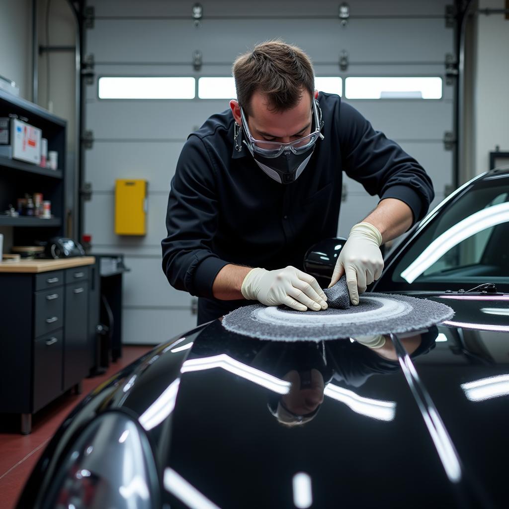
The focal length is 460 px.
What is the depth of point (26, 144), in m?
3.56
